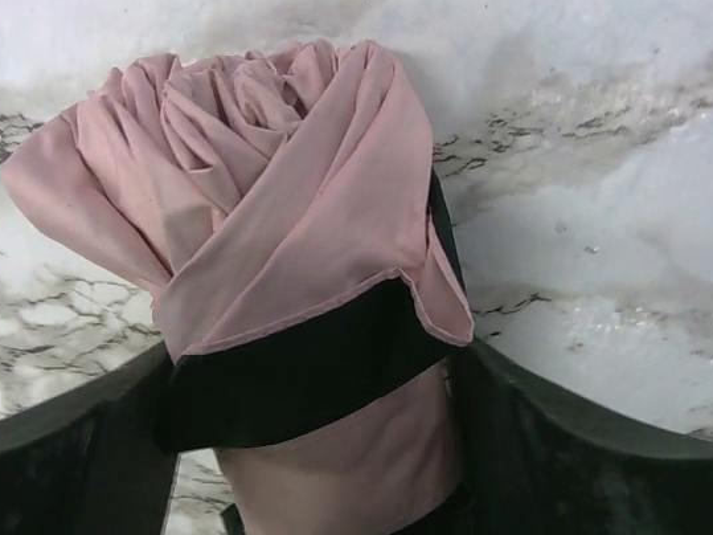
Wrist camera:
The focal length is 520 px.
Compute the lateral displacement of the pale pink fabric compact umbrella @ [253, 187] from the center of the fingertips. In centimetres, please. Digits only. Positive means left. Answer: +1.1
